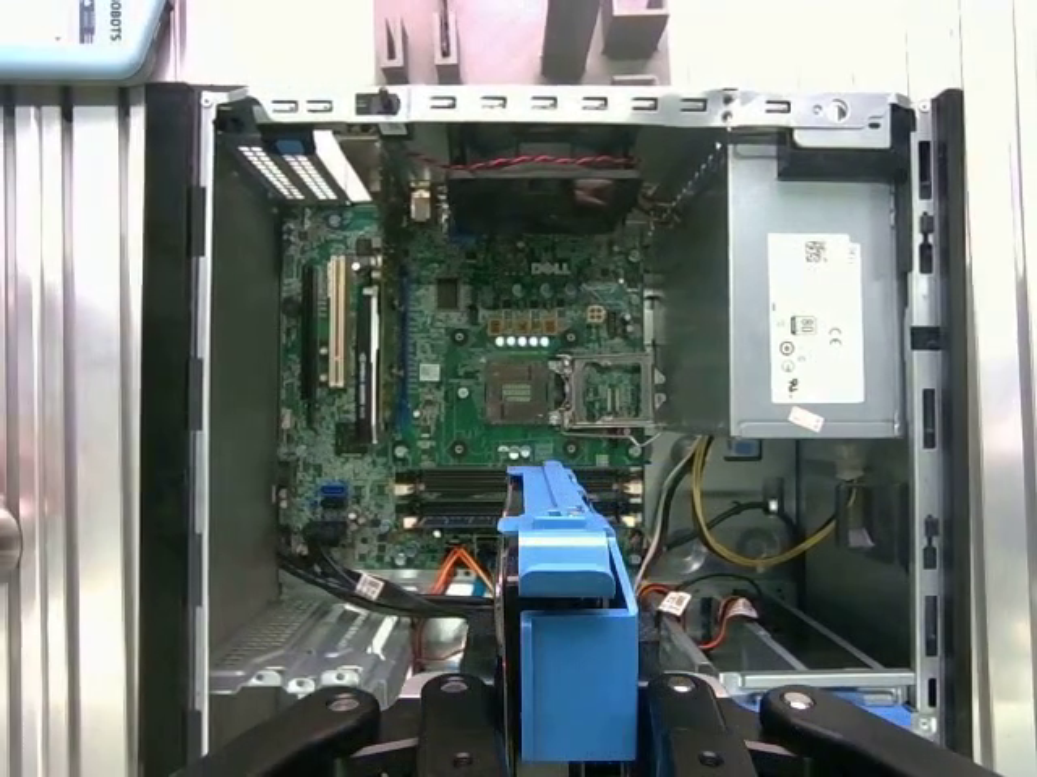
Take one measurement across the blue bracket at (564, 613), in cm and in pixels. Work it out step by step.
Physical size: about 2.2 cm
Endpoints: (519, 618), (635, 606)
Size in pixels = sqrt((635 - 519)^2 + (618 - 606)^2) = 117 px
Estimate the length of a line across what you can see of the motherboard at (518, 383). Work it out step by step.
Physical size: about 24.4 cm
Endpoints: (282, 377), (653, 387)
Size in pixels = sqrt((653 - 282)^2 + (387 - 377)^2) = 371 px
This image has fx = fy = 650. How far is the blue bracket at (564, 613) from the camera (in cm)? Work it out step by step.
Distance = focal length * physical size / size in pixels = 650 * 2.2 / 117 = 12.2 cm
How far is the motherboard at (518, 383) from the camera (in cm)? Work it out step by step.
Distance = focal length * physical size / size in pixels = 650 * 24.4 / 371 = 42.7 cm
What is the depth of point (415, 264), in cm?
43.1
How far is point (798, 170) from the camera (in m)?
0.29
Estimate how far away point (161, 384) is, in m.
0.27
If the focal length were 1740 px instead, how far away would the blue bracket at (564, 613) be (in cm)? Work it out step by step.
Distance = focal length * physical size / size in pixels = 1740 * 2.2 / 117 = 32.7 cm
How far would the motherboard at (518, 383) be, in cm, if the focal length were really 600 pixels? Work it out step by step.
Distance = focal length * physical size / size in pixels = 600 * 24.4 / 371 = 39.5 cm
